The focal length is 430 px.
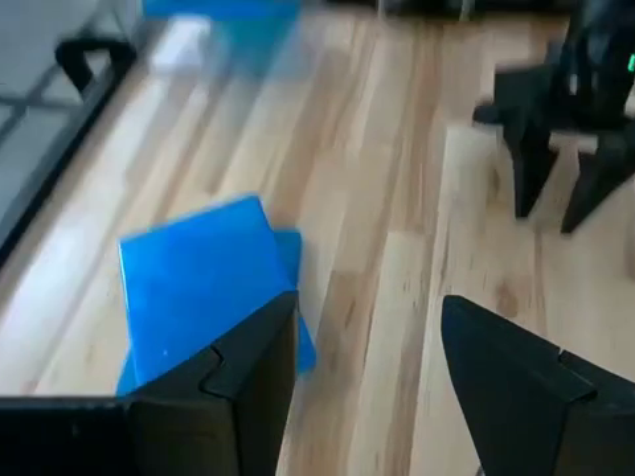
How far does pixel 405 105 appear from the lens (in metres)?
0.486

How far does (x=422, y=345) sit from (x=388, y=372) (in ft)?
0.117

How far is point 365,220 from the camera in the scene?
412 millimetres

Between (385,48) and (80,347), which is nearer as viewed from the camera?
(80,347)

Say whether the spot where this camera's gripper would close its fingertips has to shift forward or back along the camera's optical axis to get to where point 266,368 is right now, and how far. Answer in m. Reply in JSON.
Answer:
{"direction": "back", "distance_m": 0.038}

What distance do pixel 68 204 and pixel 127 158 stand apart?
0.259ft

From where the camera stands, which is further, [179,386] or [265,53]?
[265,53]

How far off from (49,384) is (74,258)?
12.2cm

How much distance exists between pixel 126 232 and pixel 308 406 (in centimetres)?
25.4

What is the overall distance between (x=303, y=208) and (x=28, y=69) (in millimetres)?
2285

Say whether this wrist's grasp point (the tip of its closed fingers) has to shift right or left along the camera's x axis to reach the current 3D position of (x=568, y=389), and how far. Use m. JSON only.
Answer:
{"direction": "right", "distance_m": 0.021}

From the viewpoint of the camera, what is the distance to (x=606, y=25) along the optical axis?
0.956 ft

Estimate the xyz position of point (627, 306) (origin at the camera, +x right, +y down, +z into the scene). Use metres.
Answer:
(0.256, 0.056, 0.336)

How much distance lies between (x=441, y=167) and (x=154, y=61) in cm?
40.8

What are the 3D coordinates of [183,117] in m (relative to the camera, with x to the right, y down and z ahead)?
(-0.159, -0.144, 0.518)

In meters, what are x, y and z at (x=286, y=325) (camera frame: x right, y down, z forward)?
(-0.006, 0.017, 0.085)

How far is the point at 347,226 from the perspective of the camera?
41.0 cm

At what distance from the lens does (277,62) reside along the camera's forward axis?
21.63 inches

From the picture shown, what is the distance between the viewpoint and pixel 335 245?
15.81 inches

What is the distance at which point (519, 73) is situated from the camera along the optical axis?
31.1 cm

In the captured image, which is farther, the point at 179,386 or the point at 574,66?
the point at 574,66

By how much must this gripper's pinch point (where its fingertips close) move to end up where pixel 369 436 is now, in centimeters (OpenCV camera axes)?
(2.3, 12.8, 20.5)

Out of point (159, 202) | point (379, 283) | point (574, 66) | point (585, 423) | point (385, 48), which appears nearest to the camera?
point (585, 423)

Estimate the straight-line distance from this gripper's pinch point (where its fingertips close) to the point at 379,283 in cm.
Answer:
27.1

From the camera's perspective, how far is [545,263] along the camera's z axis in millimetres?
365

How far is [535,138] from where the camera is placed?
360mm

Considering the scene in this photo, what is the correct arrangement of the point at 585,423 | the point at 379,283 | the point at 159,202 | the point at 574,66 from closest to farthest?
the point at 585,423, the point at 574,66, the point at 379,283, the point at 159,202
